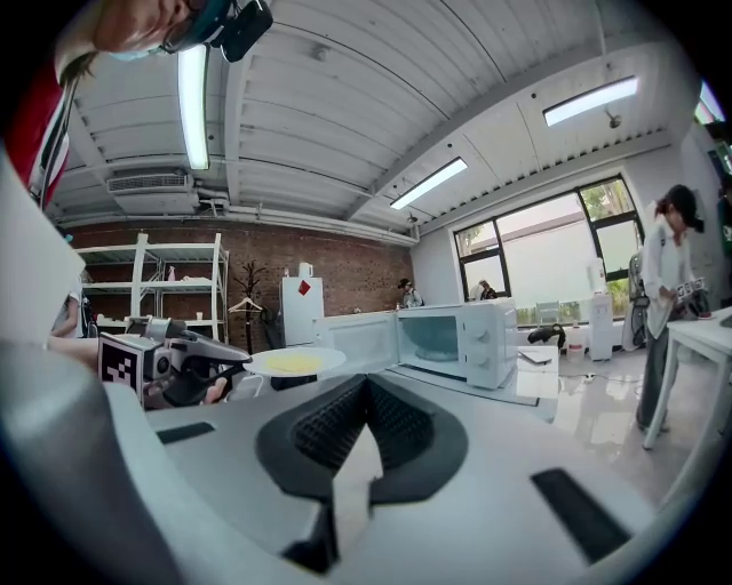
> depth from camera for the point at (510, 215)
2.31 meters
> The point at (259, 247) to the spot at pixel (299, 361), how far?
2.60 meters
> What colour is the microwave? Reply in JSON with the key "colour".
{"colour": "white"}
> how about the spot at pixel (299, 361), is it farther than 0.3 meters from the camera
no
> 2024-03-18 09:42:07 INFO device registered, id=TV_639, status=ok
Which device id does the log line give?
TV_639
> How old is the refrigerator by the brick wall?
I can't tell its age from the photo.
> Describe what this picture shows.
A fisheye view of a bright room with an open microwave on a table, a plate of something yellow held beside it, shelves against a brick wall, and a few people around.
